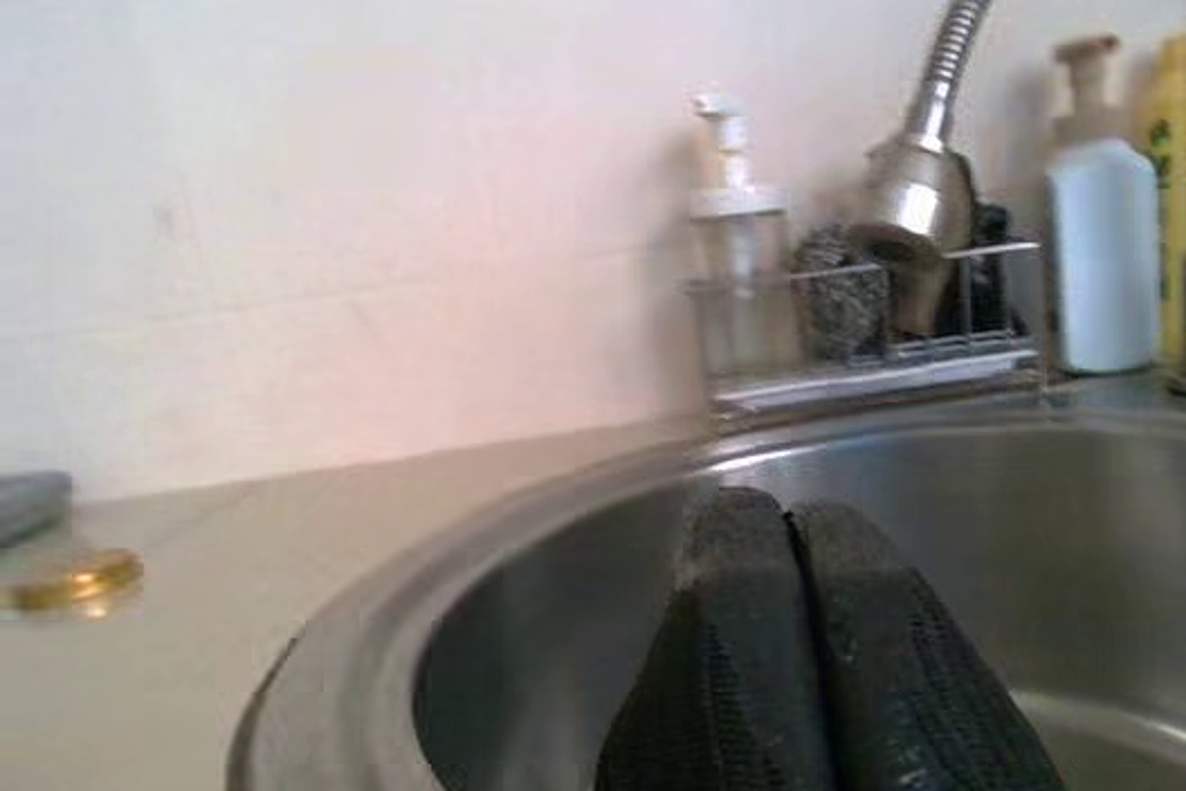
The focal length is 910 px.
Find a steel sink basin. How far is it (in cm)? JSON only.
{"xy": [416, 749], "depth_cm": 24.0}
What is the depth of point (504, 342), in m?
0.56
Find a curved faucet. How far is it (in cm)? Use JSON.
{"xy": [915, 216], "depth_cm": 31.7}
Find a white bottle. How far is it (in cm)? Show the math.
Location: (1101, 180)
Edge pixels: (1092, 40), (1116, 371)
Span in the image = sqrt((1116 - 1092)**2 + (371 - 40)**2) = 332 px
True span ~ 18.2 cm
Depth = focal length * true span / span in the image = 910 * 18.2 / 332 = 49.9 cm
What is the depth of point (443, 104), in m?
0.53
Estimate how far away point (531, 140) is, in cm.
53.2
